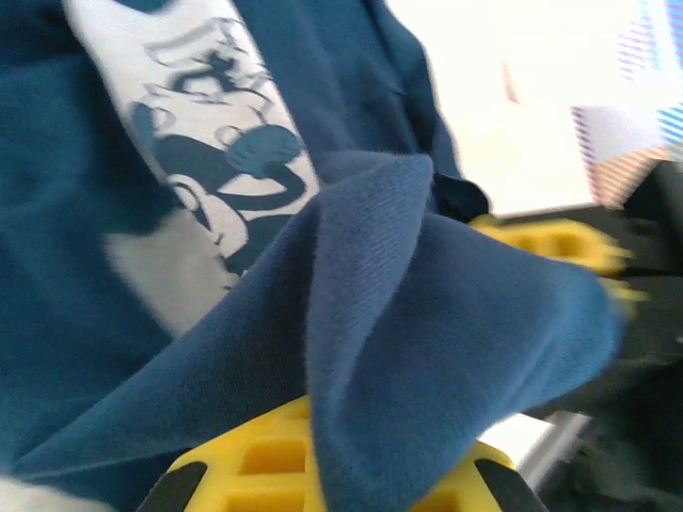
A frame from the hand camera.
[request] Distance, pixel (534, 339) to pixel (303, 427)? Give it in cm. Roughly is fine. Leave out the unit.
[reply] 4
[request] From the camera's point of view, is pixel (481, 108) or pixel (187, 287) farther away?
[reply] pixel (481, 108)
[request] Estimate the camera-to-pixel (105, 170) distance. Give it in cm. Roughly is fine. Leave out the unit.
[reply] 20
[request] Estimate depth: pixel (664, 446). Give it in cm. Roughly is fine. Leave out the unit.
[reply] 13
